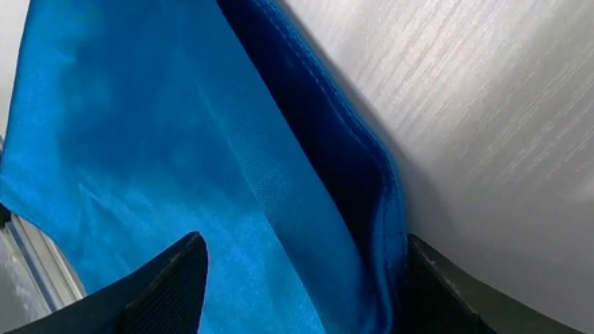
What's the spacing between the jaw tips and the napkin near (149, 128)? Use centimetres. 11.1
